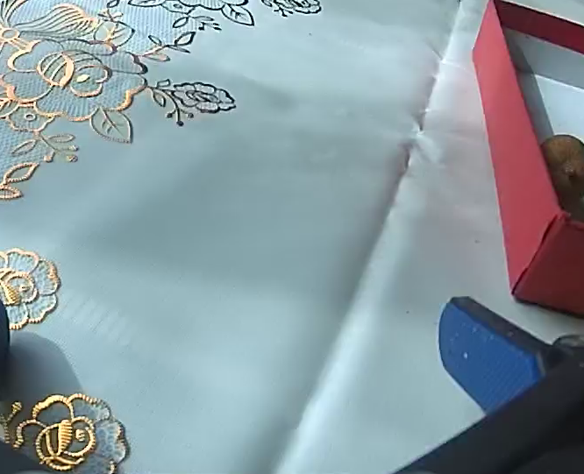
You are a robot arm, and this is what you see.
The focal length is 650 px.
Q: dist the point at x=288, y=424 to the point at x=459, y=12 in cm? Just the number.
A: 31.9
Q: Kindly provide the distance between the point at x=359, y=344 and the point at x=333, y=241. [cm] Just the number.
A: 4.1
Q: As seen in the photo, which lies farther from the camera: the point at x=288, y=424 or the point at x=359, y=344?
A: point at x=359, y=344
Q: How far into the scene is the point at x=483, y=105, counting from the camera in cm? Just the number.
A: 28.5
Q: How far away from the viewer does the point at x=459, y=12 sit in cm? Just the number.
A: 38.9
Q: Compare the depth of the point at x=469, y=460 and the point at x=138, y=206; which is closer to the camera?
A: point at x=469, y=460
